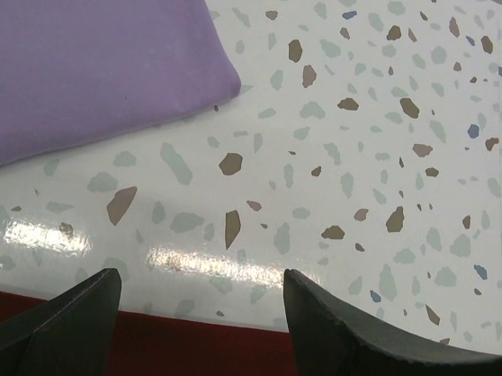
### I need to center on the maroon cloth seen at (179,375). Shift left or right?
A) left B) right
A

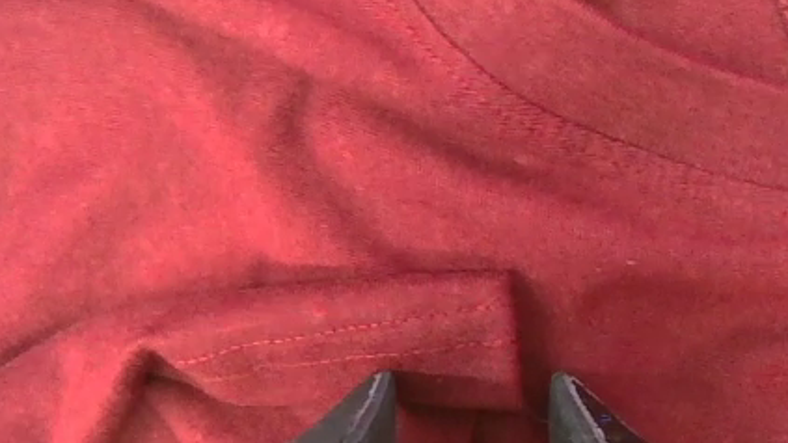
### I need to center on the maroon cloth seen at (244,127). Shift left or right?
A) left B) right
A

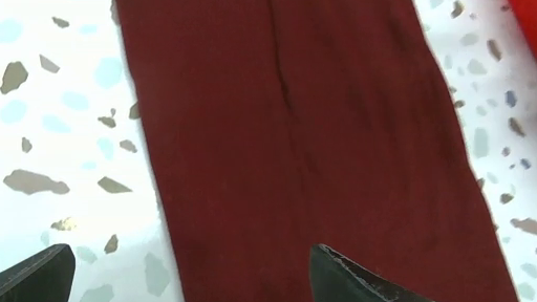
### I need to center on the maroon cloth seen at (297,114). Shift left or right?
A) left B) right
B

